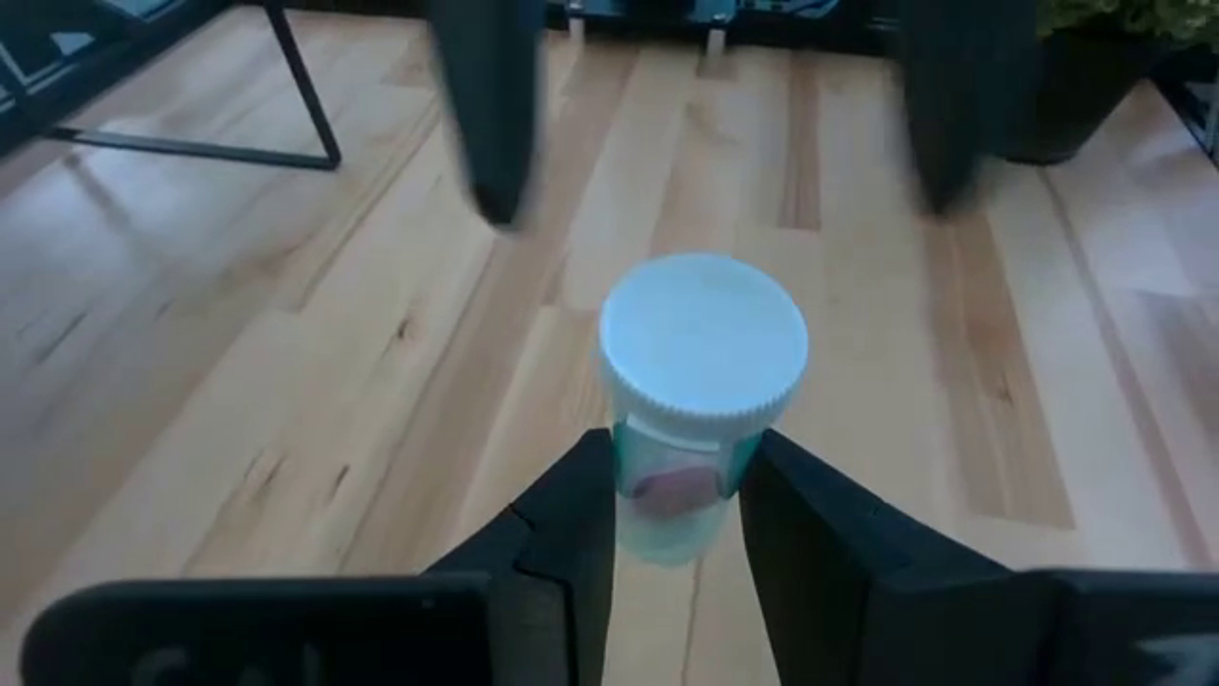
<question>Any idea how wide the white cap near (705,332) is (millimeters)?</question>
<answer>It measures about 26 millimeters.</answer>
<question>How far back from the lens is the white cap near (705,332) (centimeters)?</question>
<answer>The depth is 7.8 centimeters.</answer>
